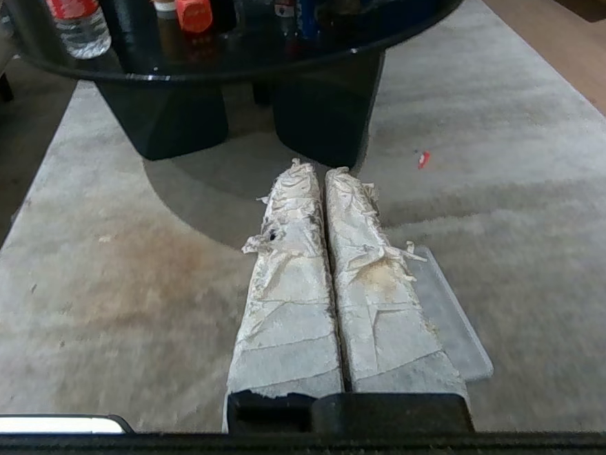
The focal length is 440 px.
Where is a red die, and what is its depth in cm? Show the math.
Position in the image: (193, 10)
Opposite edges: (177, 15), (211, 8)
Apparent size = sqrt((211 - 177)^2 + (15 - 8)^2) = 35 px
Actual size ≈ 5.3 cm
Distance from the camera = focal length * actual size / apparent size = 440 * 5.3 / 35 = 66.6 cm
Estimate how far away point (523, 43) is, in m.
1.492
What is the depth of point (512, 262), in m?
0.873
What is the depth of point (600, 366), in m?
0.718
